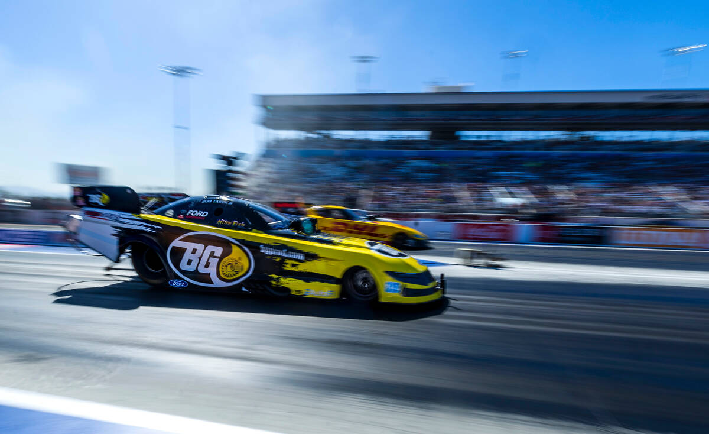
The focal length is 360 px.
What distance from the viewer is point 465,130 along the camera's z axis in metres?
26.8

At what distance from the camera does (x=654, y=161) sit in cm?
2233

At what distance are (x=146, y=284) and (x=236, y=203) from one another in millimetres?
1860

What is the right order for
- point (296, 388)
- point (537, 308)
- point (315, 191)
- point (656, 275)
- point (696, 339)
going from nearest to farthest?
point (296, 388) < point (696, 339) < point (537, 308) < point (656, 275) < point (315, 191)

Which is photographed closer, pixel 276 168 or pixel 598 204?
pixel 598 204

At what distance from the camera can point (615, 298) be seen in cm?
496

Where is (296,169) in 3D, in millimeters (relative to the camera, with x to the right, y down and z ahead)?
(-4212, -3478, 26219)

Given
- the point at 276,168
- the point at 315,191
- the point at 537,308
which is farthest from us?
the point at 276,168

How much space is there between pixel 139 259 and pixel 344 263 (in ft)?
9.44

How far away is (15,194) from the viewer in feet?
57.7

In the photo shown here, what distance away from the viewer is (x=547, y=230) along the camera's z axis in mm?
12867

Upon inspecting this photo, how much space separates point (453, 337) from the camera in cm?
336

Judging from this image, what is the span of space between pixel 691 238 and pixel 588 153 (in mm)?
13339

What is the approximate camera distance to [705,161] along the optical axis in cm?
2173

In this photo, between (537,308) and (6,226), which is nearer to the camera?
(537,308)

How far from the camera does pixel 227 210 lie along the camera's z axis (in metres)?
4.57

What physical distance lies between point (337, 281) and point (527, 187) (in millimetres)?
19302

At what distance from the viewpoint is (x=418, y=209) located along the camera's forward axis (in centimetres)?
1908

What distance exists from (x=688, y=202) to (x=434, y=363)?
70.0ft

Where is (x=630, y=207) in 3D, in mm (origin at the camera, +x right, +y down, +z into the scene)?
(13212, -439, 17188)

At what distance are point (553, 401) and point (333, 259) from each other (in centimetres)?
244

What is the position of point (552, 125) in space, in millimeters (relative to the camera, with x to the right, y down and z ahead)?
(13961, -6490, 25328)

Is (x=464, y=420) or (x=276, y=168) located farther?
(x=276, y=168)
